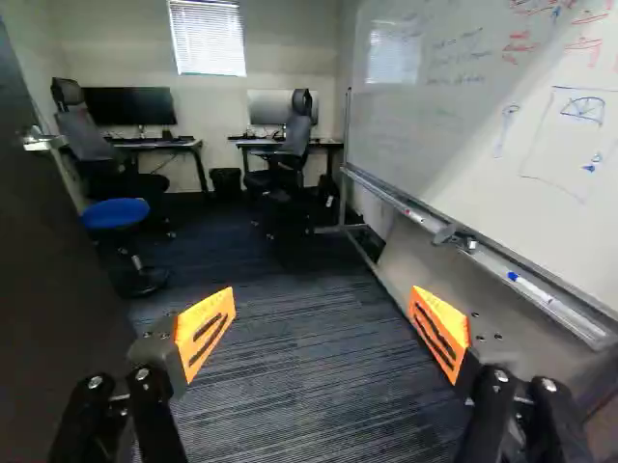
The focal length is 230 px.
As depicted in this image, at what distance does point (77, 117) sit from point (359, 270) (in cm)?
247.6

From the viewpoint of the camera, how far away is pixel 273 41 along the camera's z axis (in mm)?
2565

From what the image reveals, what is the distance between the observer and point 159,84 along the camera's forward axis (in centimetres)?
250.0

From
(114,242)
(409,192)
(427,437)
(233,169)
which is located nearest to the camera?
(427,437)

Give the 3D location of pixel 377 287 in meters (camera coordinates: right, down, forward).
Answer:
(0.411, 0.321, 1.592)

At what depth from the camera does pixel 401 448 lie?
2.720ft

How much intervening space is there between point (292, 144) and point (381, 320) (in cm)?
169.0

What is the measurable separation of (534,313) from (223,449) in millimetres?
1161

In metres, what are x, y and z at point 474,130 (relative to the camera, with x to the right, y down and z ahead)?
(0.526, -0.373, 0.764)

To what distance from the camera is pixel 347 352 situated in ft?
3.82

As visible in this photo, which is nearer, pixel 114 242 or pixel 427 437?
pixel 427 437

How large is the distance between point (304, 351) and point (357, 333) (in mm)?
308

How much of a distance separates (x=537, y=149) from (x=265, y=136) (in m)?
2.93

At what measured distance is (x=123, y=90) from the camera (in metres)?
2.31

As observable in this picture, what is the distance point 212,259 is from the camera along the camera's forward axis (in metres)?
1.87

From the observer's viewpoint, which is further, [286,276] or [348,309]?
[286,276]

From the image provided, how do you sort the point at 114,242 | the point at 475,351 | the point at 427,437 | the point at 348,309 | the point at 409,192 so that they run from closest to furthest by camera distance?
1. the point at 475,351
2. the point at 427,437
3. the point at 409,192
4. the point at 348,309
5. the point at 114,242

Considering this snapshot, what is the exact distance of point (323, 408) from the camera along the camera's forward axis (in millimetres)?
943

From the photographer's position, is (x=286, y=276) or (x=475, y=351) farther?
(x=286, y=276)

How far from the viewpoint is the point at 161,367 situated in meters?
0.11

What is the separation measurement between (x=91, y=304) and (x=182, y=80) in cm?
274.0

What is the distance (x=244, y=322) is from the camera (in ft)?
4.34

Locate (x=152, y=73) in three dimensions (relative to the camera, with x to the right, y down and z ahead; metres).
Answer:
(-1.788, -1.818, 2.441)
